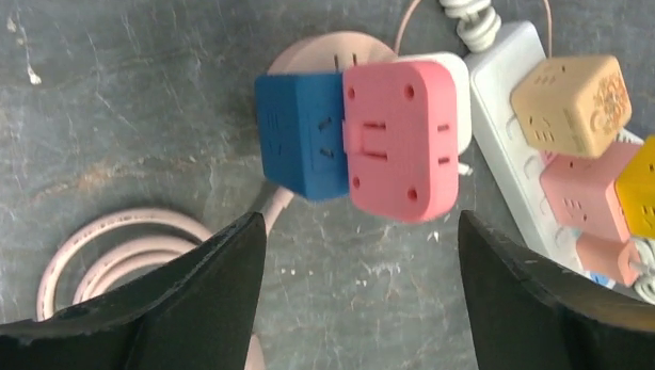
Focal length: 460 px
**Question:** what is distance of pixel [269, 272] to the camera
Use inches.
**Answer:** It's roughly 12.3 in from the lens.

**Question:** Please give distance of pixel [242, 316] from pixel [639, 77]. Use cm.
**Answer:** That's roughly 51.7 cm.

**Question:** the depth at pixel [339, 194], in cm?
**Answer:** It's about 21.9 cm away.

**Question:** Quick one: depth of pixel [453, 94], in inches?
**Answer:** Estimated at 6.7 in.

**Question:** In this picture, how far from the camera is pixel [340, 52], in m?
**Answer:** I'd estimate 0.270 m.

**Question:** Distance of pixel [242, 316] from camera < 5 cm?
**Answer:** no

